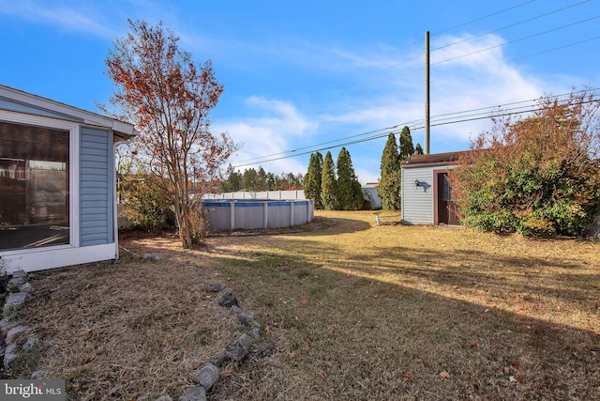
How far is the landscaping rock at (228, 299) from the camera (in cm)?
330.3
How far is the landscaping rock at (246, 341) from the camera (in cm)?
243.0
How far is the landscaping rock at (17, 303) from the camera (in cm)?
302.9
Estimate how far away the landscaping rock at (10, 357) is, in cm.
216.2
